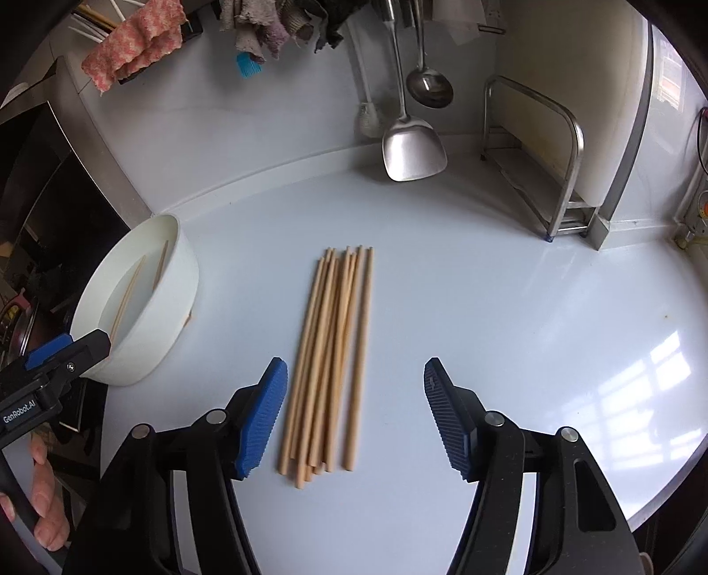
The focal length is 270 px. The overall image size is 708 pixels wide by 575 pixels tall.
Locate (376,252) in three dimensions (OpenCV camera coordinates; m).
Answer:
(0.025, -0.057, 0.316)

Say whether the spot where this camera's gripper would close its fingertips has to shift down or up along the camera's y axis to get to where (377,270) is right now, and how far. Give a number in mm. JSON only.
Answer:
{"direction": "up", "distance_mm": 70}

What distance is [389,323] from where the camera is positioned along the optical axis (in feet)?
0.860

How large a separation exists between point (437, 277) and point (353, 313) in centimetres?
9.7

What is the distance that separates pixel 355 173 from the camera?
423 mm

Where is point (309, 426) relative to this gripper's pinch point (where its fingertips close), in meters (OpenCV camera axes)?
(-0.040, 0.070, 0.084)

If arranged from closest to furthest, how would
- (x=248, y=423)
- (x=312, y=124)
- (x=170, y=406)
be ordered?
1. (x=248, y=423)
2. (x=170, y=406)
3. (x=312, y=124)

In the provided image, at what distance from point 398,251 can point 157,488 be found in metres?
0.306

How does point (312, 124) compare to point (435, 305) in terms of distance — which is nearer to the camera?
point (435, 305)

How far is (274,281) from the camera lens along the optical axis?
320 mm

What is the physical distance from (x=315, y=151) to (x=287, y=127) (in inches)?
2.59

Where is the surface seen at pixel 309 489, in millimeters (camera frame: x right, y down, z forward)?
(-38, 160, 188)

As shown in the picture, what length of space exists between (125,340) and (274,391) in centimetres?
24.2

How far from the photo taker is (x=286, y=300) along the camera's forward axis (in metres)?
0.301

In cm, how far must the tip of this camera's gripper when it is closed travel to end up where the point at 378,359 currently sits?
11.8

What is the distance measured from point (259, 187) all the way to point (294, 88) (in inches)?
7.60

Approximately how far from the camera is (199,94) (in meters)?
0.284

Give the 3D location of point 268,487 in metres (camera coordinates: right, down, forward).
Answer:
(-0.077, 0.166, 0.192)

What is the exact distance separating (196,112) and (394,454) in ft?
1.759

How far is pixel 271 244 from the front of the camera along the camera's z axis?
36.1 centimetres

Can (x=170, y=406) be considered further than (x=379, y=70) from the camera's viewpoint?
No

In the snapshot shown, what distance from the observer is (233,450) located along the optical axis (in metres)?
0.067

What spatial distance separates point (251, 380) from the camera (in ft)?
0.834

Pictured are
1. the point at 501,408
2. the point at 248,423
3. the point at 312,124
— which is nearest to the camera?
the point at 248,423

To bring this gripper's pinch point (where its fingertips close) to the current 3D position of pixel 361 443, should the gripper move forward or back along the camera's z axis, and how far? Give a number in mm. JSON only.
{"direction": "forward", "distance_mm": 76}

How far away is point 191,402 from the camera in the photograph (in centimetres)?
24.9

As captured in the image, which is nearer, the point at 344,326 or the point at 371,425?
the point at 371,425
